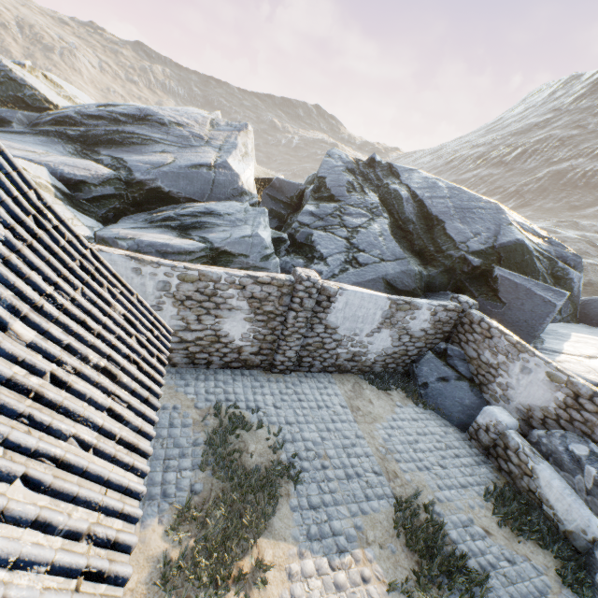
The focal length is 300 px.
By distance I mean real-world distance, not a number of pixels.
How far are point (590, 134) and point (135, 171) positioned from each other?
3720 inches

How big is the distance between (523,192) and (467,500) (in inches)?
3034

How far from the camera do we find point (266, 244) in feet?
39.2

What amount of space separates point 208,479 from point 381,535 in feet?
11.4

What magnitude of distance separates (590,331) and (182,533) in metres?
17.2

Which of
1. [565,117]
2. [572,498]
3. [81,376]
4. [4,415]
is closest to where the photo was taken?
[4,415]

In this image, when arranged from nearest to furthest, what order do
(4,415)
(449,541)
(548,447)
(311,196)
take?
(4,415), (449,541), (548,447), (311,196)

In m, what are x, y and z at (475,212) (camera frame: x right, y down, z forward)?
(8.14, -3.99, 13.82)

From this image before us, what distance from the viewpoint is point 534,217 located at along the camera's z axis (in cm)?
5731

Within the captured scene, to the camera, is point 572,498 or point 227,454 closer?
point 227,454

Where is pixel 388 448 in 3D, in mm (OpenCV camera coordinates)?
(2281, 3834, 7645)

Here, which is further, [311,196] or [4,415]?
[311,196]

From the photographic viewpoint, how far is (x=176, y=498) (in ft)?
17.4

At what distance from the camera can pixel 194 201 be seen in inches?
575

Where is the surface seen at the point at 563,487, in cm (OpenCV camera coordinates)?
(601, 427, 679)

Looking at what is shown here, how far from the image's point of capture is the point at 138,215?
535 inches

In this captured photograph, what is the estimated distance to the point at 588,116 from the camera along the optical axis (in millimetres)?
70625

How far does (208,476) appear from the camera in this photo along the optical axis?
5.79 meters

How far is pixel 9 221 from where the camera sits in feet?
9.10

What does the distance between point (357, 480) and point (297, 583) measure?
2.35 m

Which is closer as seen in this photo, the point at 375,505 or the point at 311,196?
the point at 375,505

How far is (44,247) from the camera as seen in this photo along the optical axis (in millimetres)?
3072

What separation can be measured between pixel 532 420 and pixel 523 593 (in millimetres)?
4067
